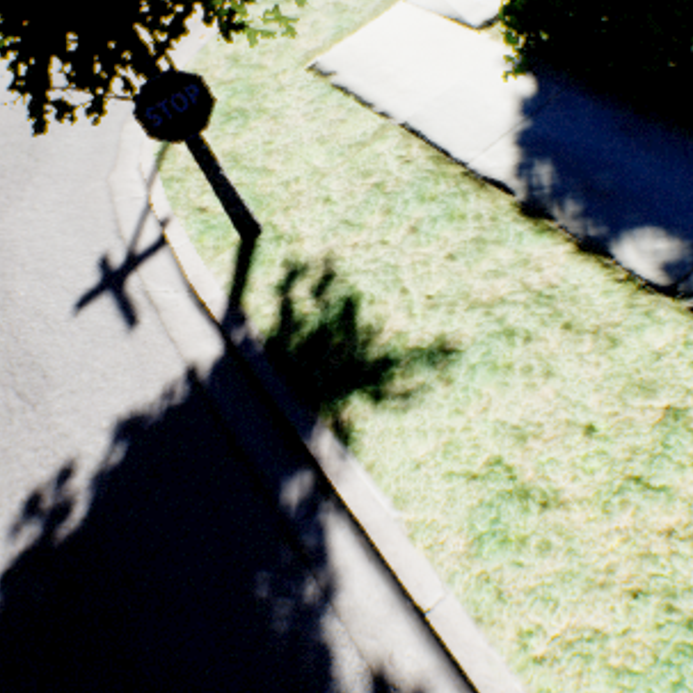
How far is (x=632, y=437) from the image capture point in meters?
3.83

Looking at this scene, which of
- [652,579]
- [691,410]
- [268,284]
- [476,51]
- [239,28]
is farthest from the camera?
[476,51]

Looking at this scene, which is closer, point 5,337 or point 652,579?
point 652,579

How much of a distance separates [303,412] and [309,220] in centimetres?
165

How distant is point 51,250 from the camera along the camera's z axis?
6601 millimetres

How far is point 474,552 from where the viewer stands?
3806 millimetres

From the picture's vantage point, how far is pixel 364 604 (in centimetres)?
398

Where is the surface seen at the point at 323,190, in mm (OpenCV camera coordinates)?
(-189, -1256, 5654)

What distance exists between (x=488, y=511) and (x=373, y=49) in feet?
14.7

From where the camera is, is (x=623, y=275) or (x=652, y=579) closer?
(x=652, y=579)

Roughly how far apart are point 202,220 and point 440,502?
10.4ft

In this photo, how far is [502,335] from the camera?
4.40m

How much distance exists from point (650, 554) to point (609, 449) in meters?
0.52

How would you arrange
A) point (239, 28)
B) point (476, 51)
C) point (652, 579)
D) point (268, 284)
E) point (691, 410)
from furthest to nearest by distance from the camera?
point (476, 51), point (268, 284), point (239, 28), point (691, 410), point (652, 579)

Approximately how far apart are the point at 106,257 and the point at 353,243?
2.39m

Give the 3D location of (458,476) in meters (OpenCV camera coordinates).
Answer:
(0.58, 0.64, 4.04)

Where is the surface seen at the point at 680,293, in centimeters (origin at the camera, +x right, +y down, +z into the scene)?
(186, -33, 416)

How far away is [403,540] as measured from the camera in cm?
396

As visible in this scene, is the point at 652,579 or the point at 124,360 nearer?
the point at 652,579

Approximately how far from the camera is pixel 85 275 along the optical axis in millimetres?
6232

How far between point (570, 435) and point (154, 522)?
2.51 metres

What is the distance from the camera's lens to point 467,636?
11.9 feet

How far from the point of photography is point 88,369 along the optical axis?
18.4 feet
